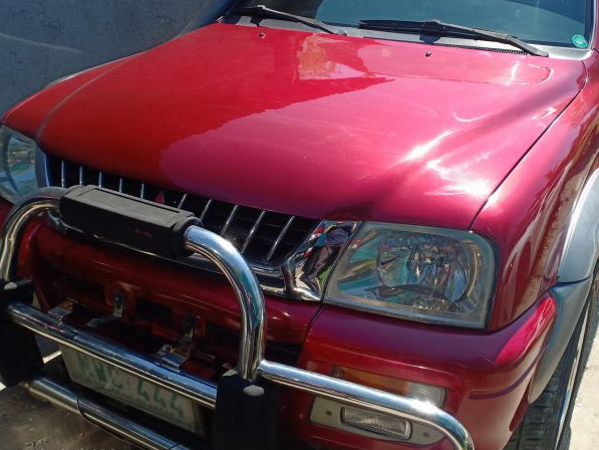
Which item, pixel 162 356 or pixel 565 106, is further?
pixel 565 106

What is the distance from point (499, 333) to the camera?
4.91ft

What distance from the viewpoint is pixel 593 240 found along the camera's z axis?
184 centimetres

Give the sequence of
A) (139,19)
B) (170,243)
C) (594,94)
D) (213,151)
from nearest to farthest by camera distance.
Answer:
(170,243) → (213,151) → (594,94) → (139,19)

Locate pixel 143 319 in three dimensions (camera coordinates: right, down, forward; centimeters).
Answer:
(-42, 26, 184)

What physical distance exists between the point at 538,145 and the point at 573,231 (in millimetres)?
262

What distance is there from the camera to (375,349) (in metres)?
1.50

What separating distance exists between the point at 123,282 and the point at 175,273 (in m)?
0.16

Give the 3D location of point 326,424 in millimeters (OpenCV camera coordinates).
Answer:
(66, 473, 1591)

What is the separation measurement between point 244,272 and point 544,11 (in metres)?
1.68

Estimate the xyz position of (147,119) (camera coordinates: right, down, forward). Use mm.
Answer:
(-433, -304, 1905)

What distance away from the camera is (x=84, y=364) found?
1.81 metres

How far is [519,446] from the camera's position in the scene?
1.85 m

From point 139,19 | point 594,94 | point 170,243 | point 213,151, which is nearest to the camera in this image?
point 170,243

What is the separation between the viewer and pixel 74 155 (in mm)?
1937

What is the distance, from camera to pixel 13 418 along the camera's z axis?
2529 millimetres

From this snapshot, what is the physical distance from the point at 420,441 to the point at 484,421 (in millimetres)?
152

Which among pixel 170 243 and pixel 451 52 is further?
pixel 451 52

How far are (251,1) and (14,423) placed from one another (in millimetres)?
1952

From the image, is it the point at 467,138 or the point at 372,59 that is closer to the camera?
the point at 467,138

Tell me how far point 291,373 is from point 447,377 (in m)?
0.35

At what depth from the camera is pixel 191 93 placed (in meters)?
2.01

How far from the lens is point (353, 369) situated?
152 centimetres
